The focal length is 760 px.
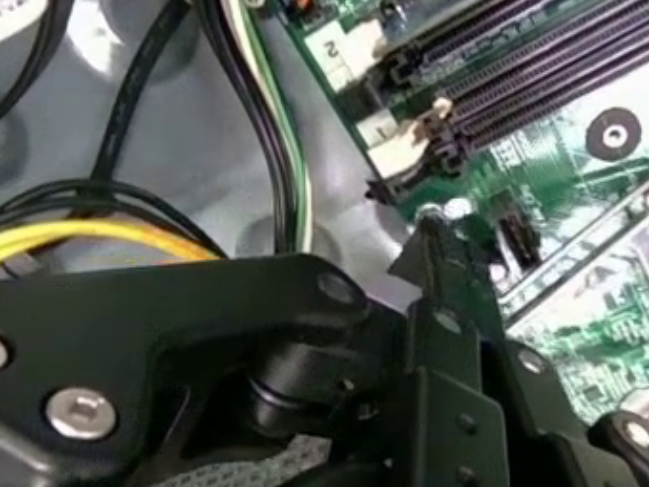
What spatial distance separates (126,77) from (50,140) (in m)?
0.028

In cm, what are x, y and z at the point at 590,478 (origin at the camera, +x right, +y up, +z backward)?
(3.3, -2.9, -9.0)

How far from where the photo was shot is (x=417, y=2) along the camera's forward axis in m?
0.139

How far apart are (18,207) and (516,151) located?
10.0 centimetres

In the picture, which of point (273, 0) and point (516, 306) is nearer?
point (273, 0)

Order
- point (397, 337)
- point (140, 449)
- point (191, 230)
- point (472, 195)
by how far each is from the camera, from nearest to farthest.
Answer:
point (140, 449), point (397, 337), point (191, 230), point (472, 195)

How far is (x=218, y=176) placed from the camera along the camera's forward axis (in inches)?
7.29

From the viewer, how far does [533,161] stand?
0.543ft

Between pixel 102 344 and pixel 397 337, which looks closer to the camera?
pixel 102 344

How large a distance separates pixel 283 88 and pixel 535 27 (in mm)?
55

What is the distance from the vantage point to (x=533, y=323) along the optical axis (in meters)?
0.184

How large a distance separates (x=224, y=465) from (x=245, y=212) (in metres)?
0.092

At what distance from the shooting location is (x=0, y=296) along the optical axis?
82 mm

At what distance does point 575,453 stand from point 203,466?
5.0cm

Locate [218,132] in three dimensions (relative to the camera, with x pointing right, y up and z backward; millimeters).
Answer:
(-24, 25, -180)

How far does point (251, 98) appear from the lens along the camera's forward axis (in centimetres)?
16.3

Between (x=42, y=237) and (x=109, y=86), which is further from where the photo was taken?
(x=109, y=86)

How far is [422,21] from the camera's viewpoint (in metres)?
0.127

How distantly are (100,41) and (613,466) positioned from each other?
13.9cm

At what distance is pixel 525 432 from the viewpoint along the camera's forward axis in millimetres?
104

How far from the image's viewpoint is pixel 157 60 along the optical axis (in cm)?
17.4

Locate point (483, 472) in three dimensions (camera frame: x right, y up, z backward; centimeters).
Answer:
(1.8, -2.6, -8.3)

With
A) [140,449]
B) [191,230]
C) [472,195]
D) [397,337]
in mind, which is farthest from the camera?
[472,195]
